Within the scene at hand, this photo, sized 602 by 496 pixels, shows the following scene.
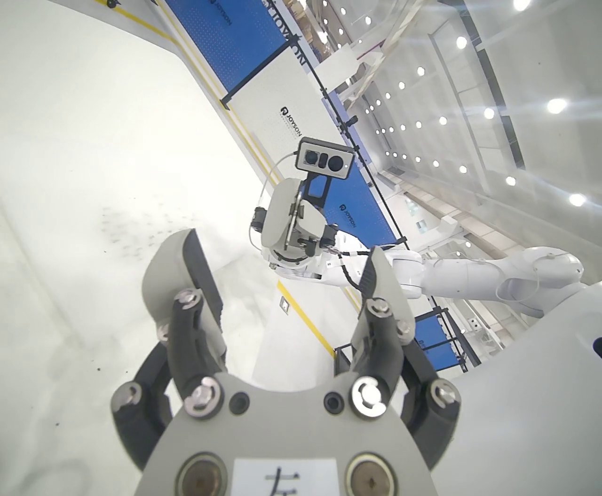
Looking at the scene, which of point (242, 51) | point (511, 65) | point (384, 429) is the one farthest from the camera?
point (511, 65)

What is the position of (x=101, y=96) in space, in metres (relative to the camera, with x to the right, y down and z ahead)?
(-0.257, -0.206, 0.281)

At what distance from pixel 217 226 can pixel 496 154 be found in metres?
6.805

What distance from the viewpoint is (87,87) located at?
0.866 feet

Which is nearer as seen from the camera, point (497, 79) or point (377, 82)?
point (497, 79)

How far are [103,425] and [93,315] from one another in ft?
0.282

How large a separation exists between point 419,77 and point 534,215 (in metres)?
4.209

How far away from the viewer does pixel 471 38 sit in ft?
13.404

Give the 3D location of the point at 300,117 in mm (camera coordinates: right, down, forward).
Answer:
(104, -1638, 2770)

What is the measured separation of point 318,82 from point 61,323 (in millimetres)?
3172

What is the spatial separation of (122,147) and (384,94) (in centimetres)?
815.2

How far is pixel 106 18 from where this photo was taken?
1.458 meters

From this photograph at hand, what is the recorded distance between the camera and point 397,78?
586.9cm

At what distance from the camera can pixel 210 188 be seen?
16.72 inches

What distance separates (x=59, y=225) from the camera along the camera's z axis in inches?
7.26

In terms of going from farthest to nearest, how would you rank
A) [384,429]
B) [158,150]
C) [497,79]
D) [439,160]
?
[439,160], [497,79], [158,150], [384,429]

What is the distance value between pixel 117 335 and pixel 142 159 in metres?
0.233

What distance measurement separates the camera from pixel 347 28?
211.16 inches

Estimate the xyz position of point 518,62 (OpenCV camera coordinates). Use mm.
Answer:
(4103, -3373, 3541)

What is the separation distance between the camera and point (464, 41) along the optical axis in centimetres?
421.2

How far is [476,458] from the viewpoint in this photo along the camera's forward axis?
26.3 cm

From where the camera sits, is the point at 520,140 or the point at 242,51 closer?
the point at 242,51

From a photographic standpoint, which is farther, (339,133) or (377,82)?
(377,82)
